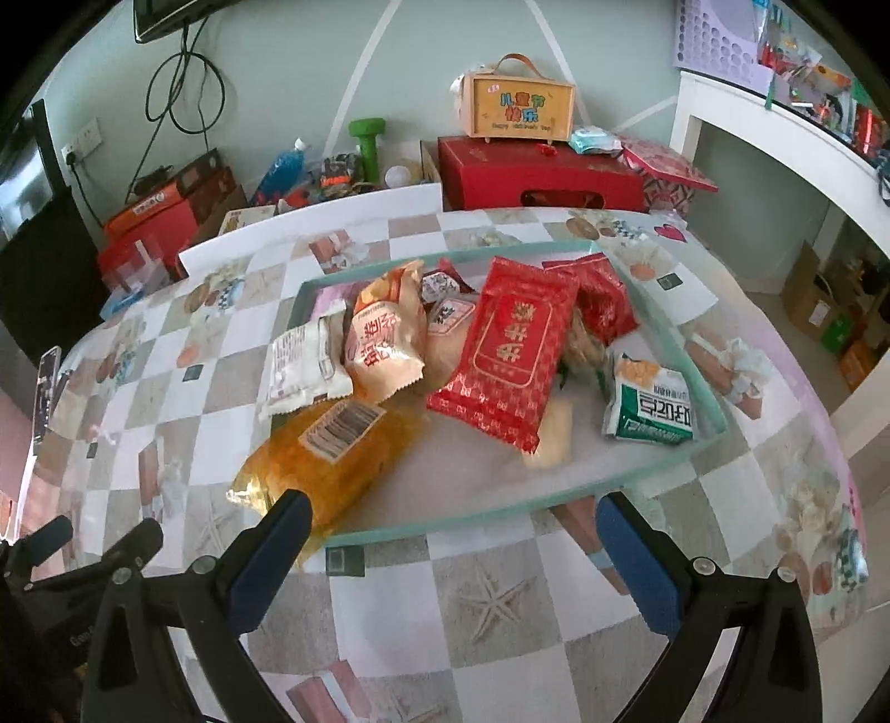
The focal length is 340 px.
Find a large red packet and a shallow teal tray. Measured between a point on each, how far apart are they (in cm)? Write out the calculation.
Large red packet: pixel (504, 362), depth ≈ 17.5 cm
Shallow teal tray: pixel (701, 390), depth ≈ 19.5 cm
Offset across the image ≈ 15.0 cm
Depth offset = 19.5 - 17.5 = 2.0 cm
Distance = √(offset across the image² + depth offset²) = √(15.0² + 2.0²) = 15.1 cm
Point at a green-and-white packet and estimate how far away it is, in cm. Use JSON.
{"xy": [654, 409], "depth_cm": 18.6}
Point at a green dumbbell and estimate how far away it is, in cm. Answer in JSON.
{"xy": [367, 145], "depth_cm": 51.3}
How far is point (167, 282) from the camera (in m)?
0.456
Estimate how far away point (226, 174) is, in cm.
49.7
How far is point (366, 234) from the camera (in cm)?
36.6
